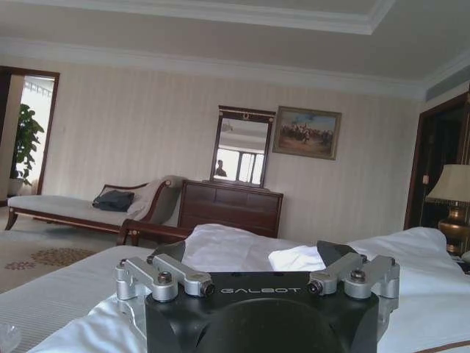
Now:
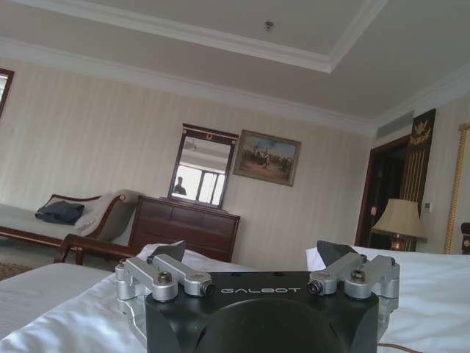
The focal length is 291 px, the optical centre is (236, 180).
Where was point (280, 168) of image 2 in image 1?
[320, 142]
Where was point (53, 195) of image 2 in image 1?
[105, 186]
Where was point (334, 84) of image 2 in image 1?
[375, 46]
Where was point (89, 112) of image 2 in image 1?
[130, 104]
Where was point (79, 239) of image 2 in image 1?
[135, 223]
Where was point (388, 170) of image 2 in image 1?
[440, 135]
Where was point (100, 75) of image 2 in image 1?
[135, 66]
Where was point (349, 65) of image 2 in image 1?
[392, 22]
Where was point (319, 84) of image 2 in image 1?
[359, 48]
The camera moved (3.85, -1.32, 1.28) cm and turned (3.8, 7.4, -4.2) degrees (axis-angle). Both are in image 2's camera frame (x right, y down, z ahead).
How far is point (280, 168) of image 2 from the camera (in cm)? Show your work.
Same point in image 1: (320, 142)
Lens distortion: small
Without the rotation = (320, 142) rotated by (-3.8, -7.4, 4.2) degrees = (282, 167)
Disparity in x = 282 − 280 = 2 px, too small to triangulate
Depth ≈ 381.2 cm
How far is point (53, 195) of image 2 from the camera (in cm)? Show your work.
Same point in image 1: (105, 186)
Lens distortion: small
Without the rotation = (105, 186) rotated by (-3.8, -7.4, 4.2) degrees = (55, 195)
Disparity in x = 55 − 53 = 2 px, too small to triangulate
Depth ≈ 359.9 cm
